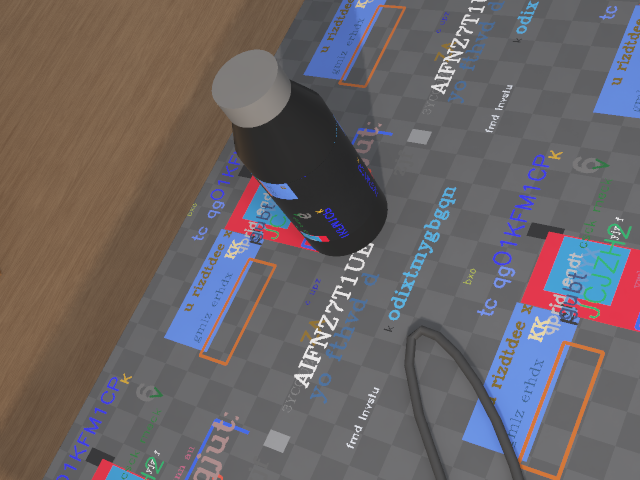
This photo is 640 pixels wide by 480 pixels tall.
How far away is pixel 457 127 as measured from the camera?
475mm

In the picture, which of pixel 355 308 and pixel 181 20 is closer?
pixel 355 308

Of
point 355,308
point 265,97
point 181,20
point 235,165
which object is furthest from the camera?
point 181,20

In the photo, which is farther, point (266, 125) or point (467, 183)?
point (467, 183)

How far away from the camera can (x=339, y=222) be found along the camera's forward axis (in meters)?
0.441

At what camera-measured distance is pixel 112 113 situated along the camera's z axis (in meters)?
1.870

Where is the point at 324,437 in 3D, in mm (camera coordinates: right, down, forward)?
(2, 86, 419)

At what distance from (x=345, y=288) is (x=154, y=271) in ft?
3.941

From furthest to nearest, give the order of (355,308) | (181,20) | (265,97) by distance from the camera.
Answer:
(181,20), (355,308), (265,97)

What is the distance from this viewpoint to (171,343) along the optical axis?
0.479 metres

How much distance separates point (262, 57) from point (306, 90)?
0.086ft

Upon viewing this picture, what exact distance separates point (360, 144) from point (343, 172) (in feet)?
0.245

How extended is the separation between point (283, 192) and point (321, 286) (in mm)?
61

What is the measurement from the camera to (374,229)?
45.8 cm

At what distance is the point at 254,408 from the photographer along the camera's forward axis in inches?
17.36

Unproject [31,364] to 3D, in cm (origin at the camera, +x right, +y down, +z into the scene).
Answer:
(-48.9, 21.1, 162.5)

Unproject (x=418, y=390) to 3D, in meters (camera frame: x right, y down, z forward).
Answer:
(0.042, 0.064, 0.409)

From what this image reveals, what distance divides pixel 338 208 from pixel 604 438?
150mm

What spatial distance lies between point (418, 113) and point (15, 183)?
1.536 meters

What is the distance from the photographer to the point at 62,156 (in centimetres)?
186.6

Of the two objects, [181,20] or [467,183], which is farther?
[181,20]

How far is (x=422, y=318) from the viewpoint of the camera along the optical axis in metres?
0.429

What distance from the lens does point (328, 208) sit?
431 millimetres
